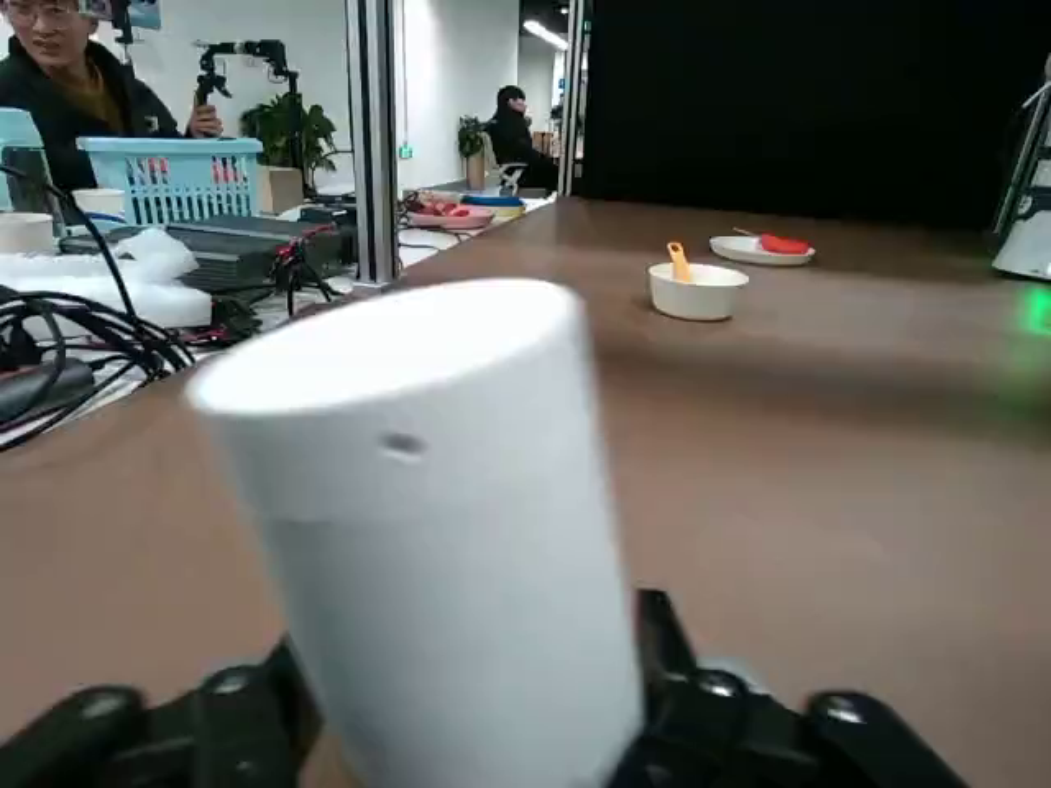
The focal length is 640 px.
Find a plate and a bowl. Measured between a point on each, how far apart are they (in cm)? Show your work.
Plate: pixel (734, 247), depth ~ 113.8 cm
Bowl: pixel (702, 299), depth ~ 73.6 cm
Difference in the image plane ~ 23.2 cm
Depth difference = 113.8 - 73.6 = 40.2 cm
Distance = sqrt(difference in the image plane**2 + depth difference**2) = sqrt(23.2**2 + 40.2**2) = 46.4 cm
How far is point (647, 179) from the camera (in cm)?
180.3
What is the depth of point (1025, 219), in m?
1.063
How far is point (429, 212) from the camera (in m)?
1.354
